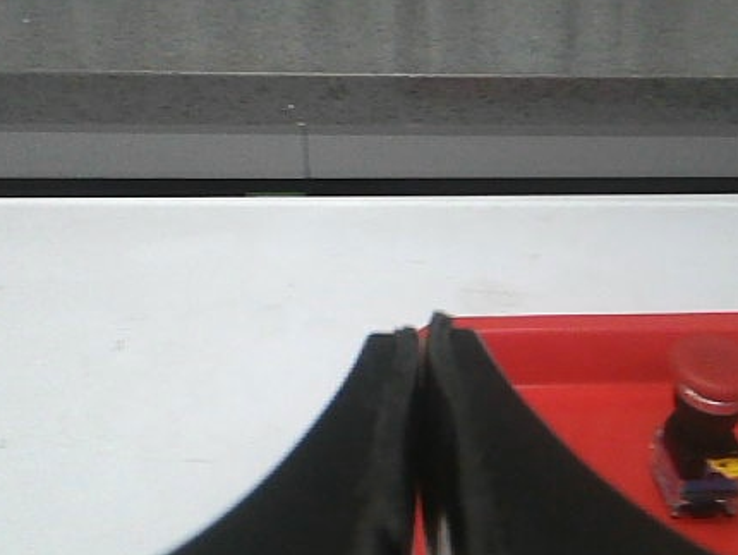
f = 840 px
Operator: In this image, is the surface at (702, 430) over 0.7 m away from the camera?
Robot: no
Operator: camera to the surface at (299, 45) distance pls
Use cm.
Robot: ~62.1 cm
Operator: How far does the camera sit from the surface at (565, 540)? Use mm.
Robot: ~65 mm
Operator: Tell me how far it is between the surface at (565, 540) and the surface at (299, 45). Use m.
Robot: ~0.592 m
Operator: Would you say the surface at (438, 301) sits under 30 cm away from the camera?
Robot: no
